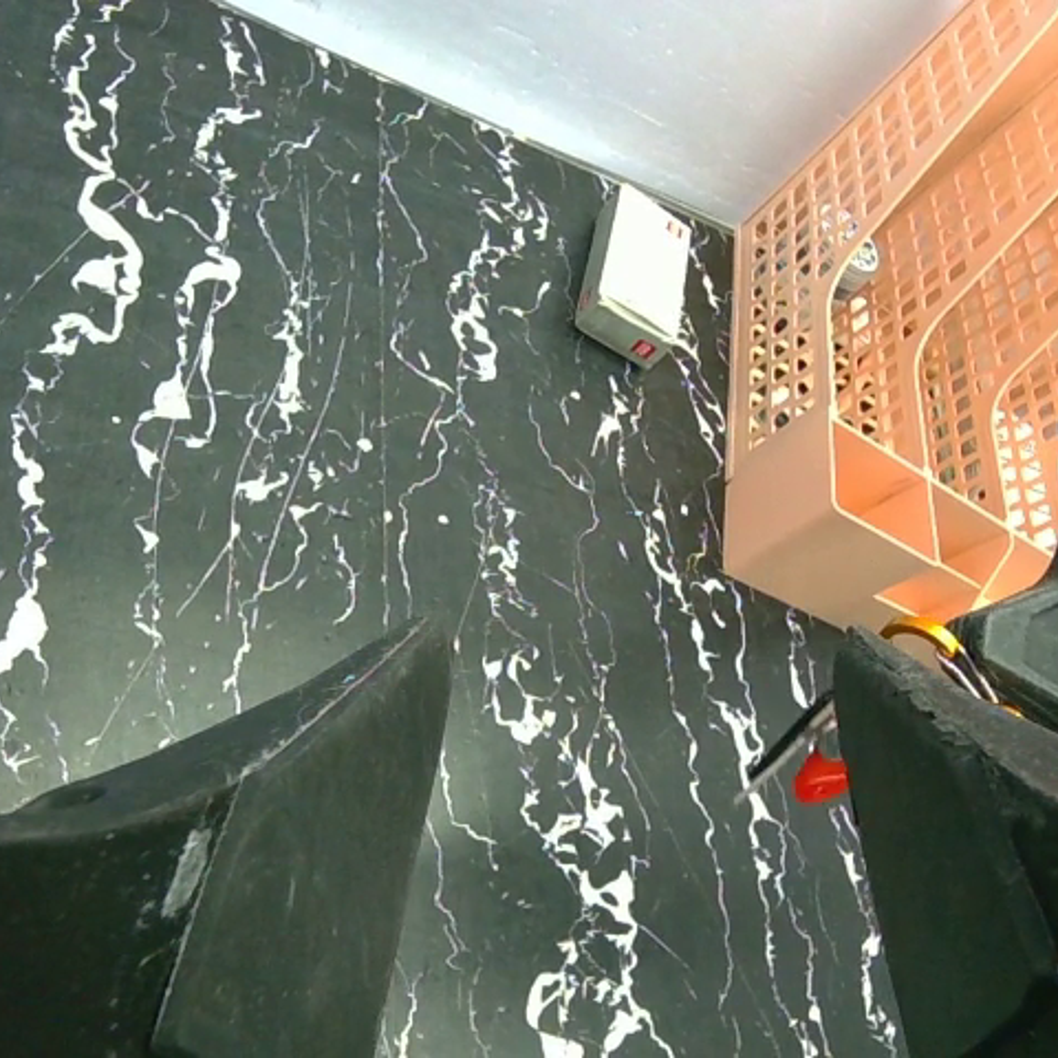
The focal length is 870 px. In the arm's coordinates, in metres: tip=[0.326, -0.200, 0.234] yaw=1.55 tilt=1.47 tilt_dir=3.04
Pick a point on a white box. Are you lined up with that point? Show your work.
White box: pixel (635, 274)
Where the gripper would land if lowered vertically: (261, 862)
Error right in the picture ~ 0.122 m
Error up in the picture ~ 0.344 m
Picture right, in the arm's axes = (cos(yaw), sin(yaw)) = (cos(1.55), sin(1.55)) = (0.021, 1.000)
Picture up, in the arm's axes = (-sin(yaw), cos(yaw)) = (-1.000, 0.021)
Move = error right * picture right + error up * picture up = 0.122 * (0.021, 1.000) + 0.344 * (-1.000, 0.021) = (-0.341, 0.129) m
Goal = tip + move = (0.326, -0.200) + (-0.341, 0.129) = (-0.015, -0.071) m
Length of the move = sqrt((-0.341)**2 + 0.129**2) = 0.365 m
Lined up (within 0.02 m)? 0.365 >= 0.02, so no
